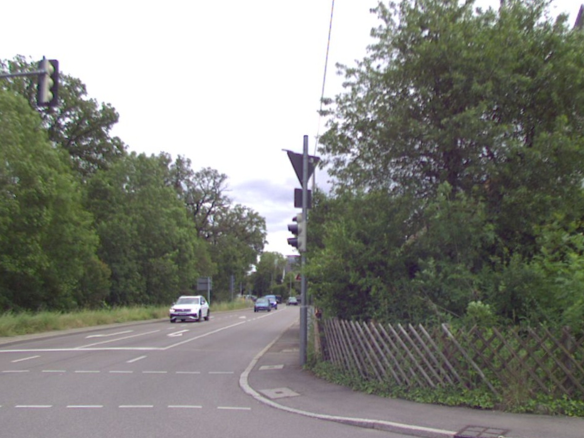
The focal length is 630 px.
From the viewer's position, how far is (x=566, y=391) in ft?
25.9

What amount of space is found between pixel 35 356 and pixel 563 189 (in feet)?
45.1

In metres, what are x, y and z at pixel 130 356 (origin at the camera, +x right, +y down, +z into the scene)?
(-4.32, 3.57, 16.60)

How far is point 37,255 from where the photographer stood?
3668 centimetres

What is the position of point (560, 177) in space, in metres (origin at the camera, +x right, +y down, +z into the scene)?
(4.83, -0.72, 11.31)

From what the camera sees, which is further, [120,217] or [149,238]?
[149,238]

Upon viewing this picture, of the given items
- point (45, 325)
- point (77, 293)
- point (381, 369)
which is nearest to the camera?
point (381, 369)

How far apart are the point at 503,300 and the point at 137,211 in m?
46.3

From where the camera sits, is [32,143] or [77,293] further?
[77,293]

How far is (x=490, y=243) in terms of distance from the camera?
1152 cm

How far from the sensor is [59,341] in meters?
23.4

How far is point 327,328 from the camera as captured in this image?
11743 mm

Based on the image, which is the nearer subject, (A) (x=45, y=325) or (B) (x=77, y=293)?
(A) (x=45, y=325)

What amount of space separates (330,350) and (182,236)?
165ft

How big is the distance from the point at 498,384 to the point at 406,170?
6058mm

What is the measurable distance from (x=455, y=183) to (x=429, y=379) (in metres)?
4.44

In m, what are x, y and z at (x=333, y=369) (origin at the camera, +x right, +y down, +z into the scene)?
(0.76, 2.66, 11.21)

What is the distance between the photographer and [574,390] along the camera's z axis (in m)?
7.75

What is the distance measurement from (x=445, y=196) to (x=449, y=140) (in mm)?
2225

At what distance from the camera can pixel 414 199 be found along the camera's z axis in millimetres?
11038

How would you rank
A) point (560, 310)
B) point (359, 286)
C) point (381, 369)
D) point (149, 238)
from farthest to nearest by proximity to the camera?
point (149, 238) → point (359, 286) → point (381, 369) → point (560, 310)

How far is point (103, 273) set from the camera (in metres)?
44.4

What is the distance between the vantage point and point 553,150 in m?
11.1
